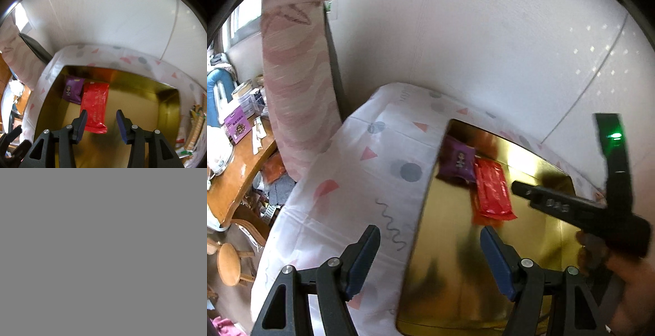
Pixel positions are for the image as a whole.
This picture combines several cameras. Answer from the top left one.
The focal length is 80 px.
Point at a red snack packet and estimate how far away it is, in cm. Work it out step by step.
Location: (95, 103)
Edges: (80, 107), (105, 108)
Apparent size = √((105 - 80)² + (108 - 107)²) = 25 px
Actual size ≈ 6.0 cm
Distance = focal length · actual size / apparent size = 80 · 6.0 / 25 = 19.2 cm
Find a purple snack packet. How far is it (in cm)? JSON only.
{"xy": [73, 90], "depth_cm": 19.6}
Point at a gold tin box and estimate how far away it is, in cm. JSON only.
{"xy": [168, 111], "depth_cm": 14.6}
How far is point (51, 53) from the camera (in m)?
0.377
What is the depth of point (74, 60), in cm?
28.0
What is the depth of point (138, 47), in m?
0.223
